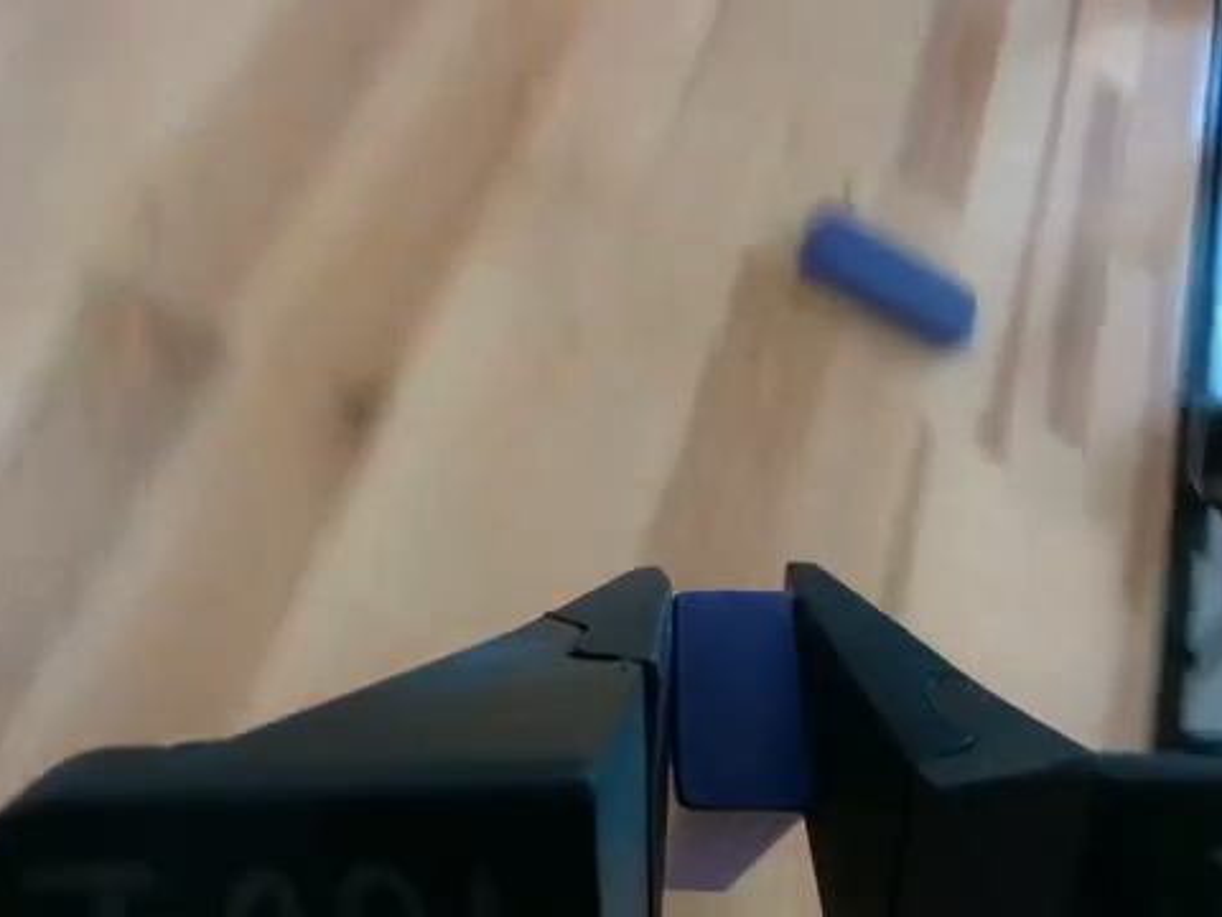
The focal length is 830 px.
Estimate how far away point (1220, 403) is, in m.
0.372
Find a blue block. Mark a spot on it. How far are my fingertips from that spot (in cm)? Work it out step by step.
Where the fingertips would meet: pixel (718, 612), depth ~ 11.0 cm
Blue block: pixel (856, 263), depth ~ 30.8 cm
Forward = object depth - fingertip depth = 30.8 - 11.0 = 19.8 cm
Right of the fingertips ~ 7.0 cm
Down from the fingertips ~ -9.5 cm
Distance = sqrt(forward**2 + right**2 + down**2) = sqrt(19.8**2 + 7.0**2 + (-9.5)**2) = 23.0 cm
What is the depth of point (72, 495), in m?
0.202
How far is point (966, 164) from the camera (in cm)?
36.6
